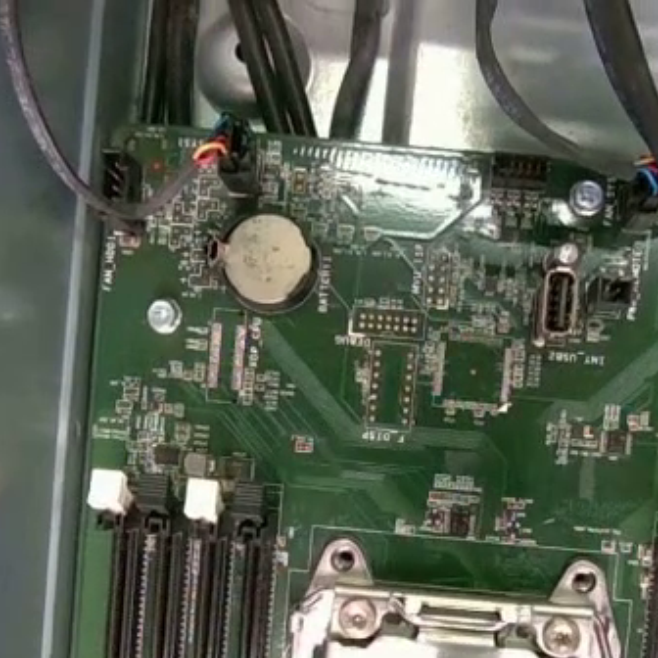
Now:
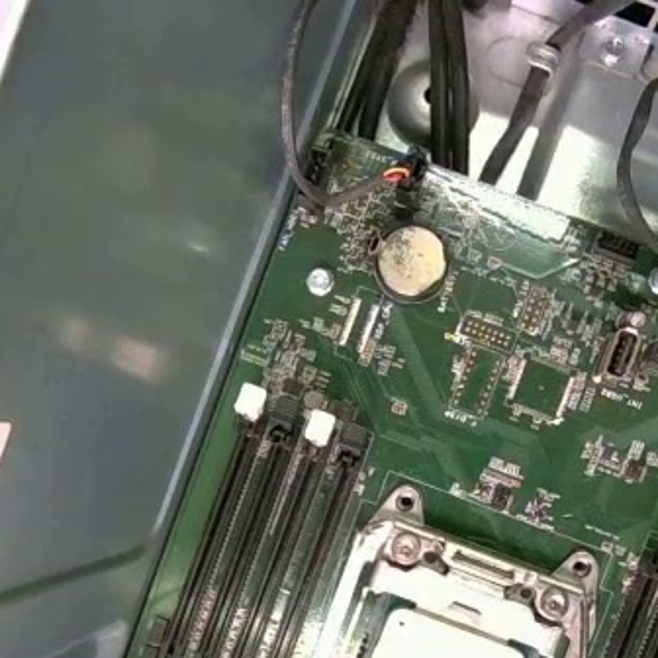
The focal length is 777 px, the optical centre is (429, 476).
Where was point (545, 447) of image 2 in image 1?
[498, 444]
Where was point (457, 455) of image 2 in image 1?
[391, 484]
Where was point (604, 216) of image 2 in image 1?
[496, 140]
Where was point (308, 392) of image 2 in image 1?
[187, 456]
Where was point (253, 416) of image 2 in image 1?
[117, 507]
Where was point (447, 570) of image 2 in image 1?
[416, 632]
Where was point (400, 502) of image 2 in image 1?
[337, 560]
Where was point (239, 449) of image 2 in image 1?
[120, 551]
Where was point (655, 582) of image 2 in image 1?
out of view
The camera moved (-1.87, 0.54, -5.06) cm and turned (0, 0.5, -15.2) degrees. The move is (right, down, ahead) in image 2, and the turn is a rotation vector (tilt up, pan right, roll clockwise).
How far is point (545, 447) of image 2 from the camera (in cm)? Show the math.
Same point in image 1: (498, 444)
Lens distortion: small
Corrected for the turn = (498, 444) rotated by (0, -0.5, 15.2) degrees = (497, 462)
Shift in x = 497 - 545 = -48 px
Pixels from centre = 497 - 429 = 68 px
Depth = (focal length × move right - pixels from centre × move ahead) / shift = (777 × (-1.87) - 68 × (-5.06)) / (-48) = (-1452.99 - (-344.08)) / (-48) = -1108.91 / (-48) = 23.1 cm
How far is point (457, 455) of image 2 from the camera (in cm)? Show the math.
Same point in image 1: (391, 484)
Lens distortion: small
Corrected for the turn = (391, 484) rotated by (0, -0.5, 15.2) degrees = (384, 473)
Shift in x = 384 - 457 = -73 px
Pixels from centre = 384 - 429 = -45 px
Depth = (focal length × move right - pixels from centre × move ahead) / shift = (777 × (-1.87) - (-45) × (-5.06)) / (-73) = (-1452.99 - 227.7) / (-73) = -1680.69 / (-73) = 23.0 cm
